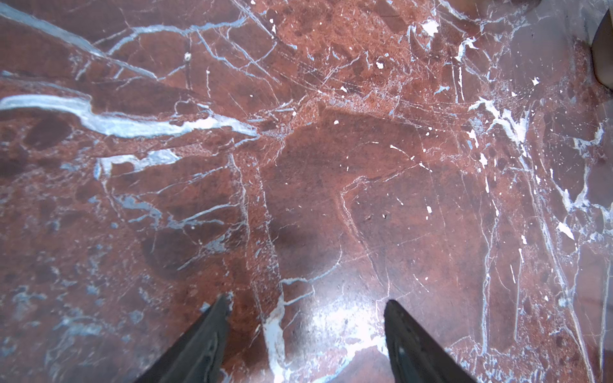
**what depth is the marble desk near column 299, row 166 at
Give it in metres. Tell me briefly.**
0.140 m from the camera.

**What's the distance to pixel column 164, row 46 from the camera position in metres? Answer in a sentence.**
Pixel column 164, row 46 sits about 0.123 m away.

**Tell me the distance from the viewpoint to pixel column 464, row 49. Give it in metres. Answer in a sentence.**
It's about 0.211 m away.

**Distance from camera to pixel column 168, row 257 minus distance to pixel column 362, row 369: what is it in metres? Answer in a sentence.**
I'd say -0.026 m.

